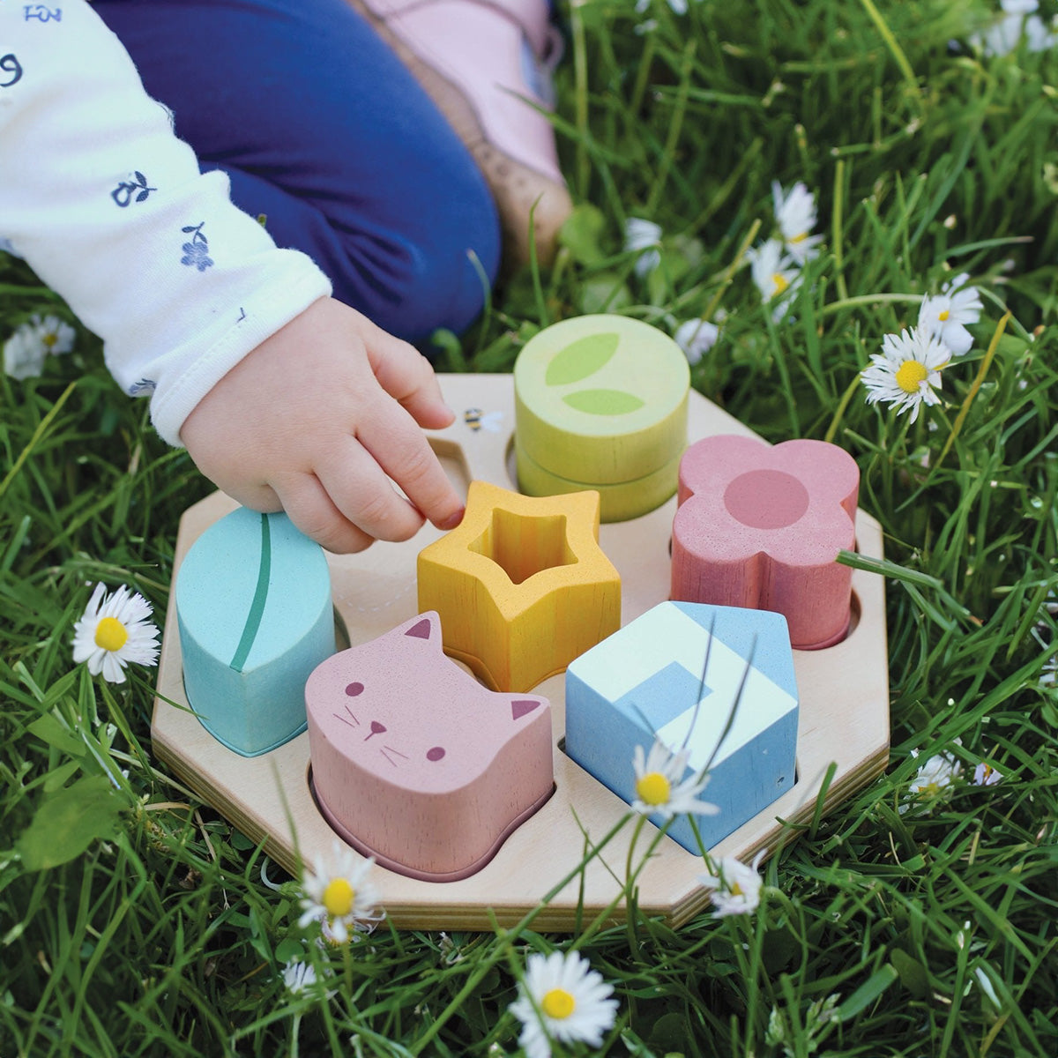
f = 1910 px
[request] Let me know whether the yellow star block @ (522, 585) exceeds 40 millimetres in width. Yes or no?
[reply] Yes
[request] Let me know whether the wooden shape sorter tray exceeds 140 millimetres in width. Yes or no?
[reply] Yes
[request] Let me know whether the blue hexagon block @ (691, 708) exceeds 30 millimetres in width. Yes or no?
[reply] Yes
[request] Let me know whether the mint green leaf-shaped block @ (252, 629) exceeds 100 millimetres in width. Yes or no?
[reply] No
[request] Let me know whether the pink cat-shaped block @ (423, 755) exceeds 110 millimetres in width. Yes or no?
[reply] No
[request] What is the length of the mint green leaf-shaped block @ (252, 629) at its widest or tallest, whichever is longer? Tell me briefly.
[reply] I'd say 66 millimetres.
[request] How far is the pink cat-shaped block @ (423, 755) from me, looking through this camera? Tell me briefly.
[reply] Approximately 480 millimetres.
